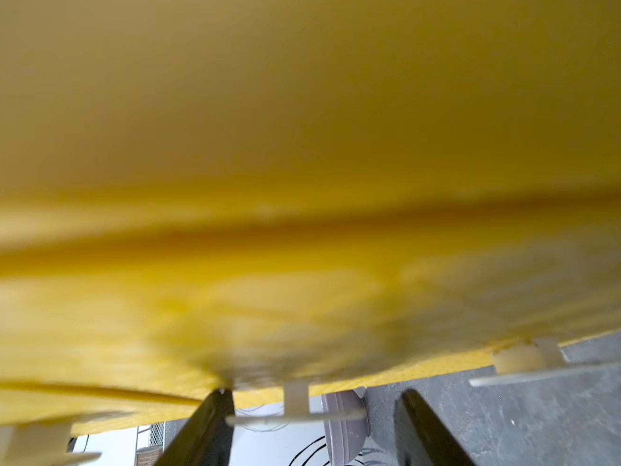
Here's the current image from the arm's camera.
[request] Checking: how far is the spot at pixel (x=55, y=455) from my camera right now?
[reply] I'd estimate 8.9 cm.
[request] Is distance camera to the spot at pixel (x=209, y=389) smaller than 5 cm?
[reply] No.
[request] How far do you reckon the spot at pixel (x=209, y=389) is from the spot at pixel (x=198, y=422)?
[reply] About 2.2 cm, straight-line.
